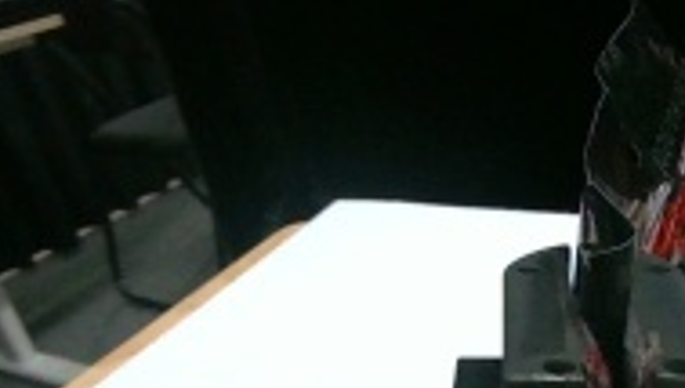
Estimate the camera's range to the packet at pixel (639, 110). 0.10 metres
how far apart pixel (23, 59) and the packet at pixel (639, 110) 2.50 metres
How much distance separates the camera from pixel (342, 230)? 0.70 metres
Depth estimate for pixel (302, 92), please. 1.58 metres
